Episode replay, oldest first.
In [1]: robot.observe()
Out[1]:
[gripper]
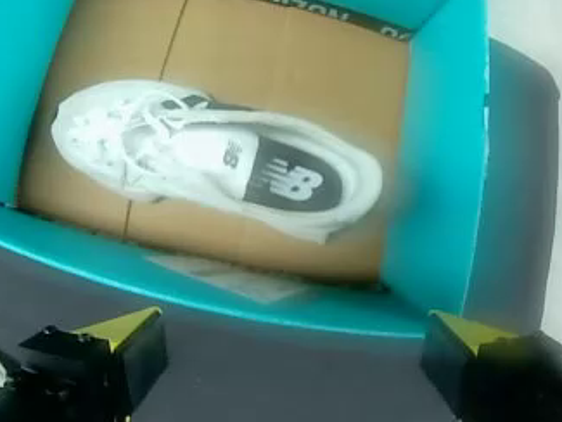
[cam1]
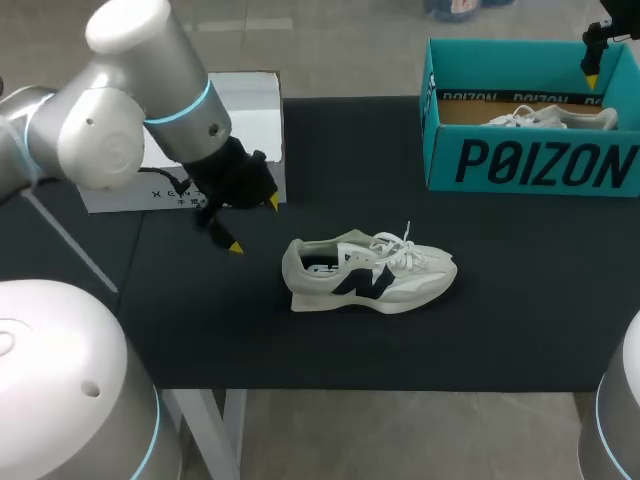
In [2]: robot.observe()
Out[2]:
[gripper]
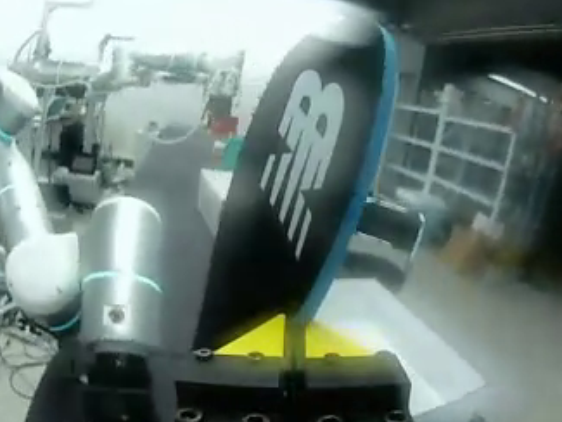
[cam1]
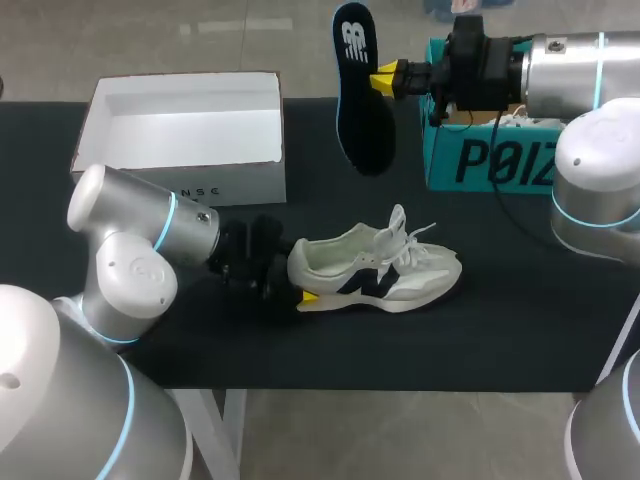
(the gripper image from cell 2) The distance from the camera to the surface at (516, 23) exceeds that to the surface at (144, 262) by 99.4 in.
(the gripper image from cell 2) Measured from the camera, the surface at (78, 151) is 126.5 in away.
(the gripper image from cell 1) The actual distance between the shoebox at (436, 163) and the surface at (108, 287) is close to 13.0 in.
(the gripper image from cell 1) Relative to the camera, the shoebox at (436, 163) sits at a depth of 10.9 in.
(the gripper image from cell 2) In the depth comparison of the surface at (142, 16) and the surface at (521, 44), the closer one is the surface at (521, 44).
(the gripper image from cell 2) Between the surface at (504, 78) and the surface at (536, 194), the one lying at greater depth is the surface at (504, 78).
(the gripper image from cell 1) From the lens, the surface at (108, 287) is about 13.3 in away.
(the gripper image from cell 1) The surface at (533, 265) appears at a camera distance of 15.1 in.
